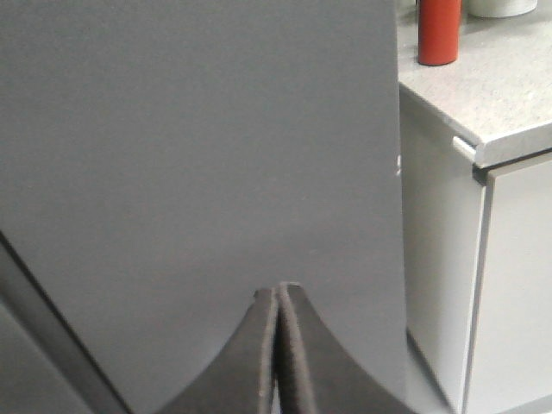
- the surface at 304,103 camera distance: 17.1 inches
- distance from camera to the surface at 238,70: 15.7 inches
- range to the surface at 246,40: 15.2 inches
- more distant of the surface at 454,298 / the surface at 217,218: the surface at 454,298
